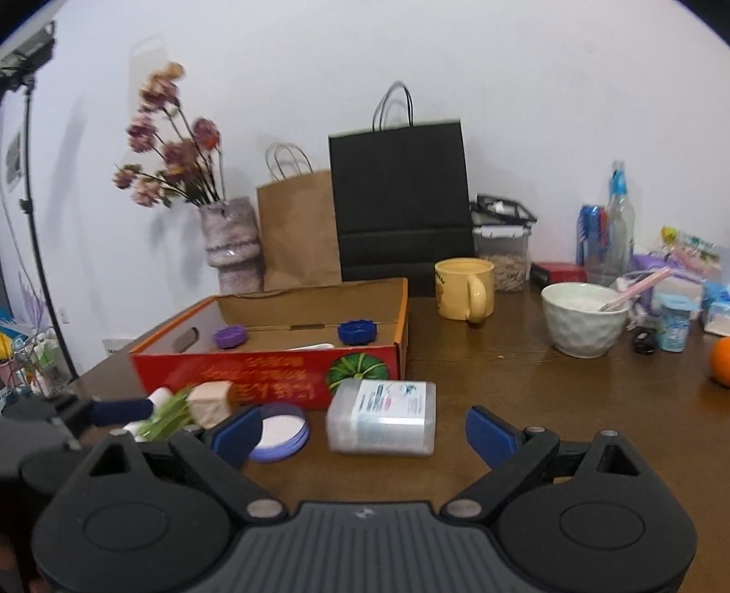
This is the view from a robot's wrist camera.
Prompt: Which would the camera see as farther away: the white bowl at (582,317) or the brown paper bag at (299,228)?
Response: It would be the brown paper bag.

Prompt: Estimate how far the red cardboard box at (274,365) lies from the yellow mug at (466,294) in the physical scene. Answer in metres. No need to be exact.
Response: Roughly 0.29 meters in a straight line.

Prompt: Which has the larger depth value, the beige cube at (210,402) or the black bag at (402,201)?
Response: The black bag, it's more distant.

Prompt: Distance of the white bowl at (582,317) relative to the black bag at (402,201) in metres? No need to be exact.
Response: About 0.37 meters.

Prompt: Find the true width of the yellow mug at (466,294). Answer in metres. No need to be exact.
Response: My estimate is 0.09 meters.

